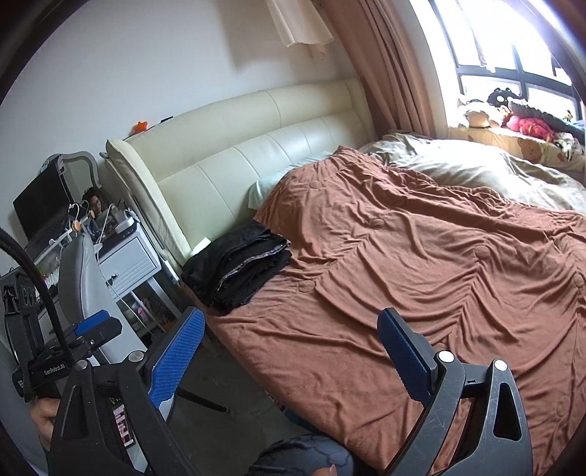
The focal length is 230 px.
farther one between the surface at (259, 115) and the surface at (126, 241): The surface at (259, 115).
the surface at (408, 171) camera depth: 93.5 centimetres.
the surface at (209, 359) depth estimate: 106.8 centimetres.
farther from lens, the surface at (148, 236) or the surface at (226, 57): The surface at (226, 57).
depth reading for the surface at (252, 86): 112.5 centimetres.
